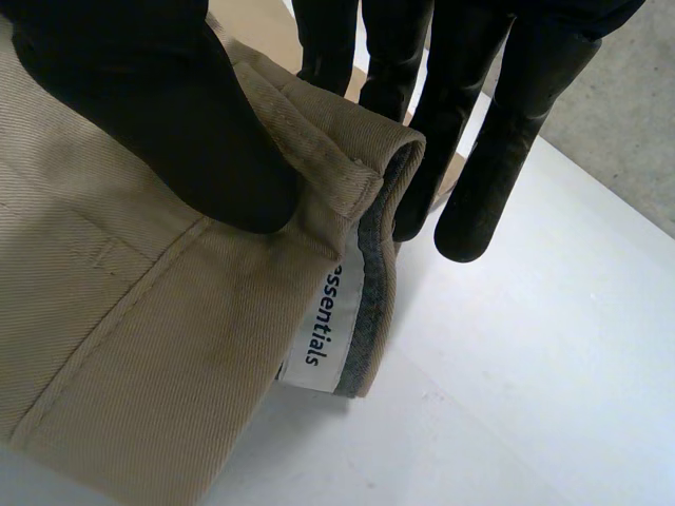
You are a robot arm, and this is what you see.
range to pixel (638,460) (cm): 19.9
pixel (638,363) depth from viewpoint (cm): 26.6
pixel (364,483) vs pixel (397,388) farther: pixel (397,388)
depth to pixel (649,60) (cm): 50.6
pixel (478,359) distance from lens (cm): 19.1
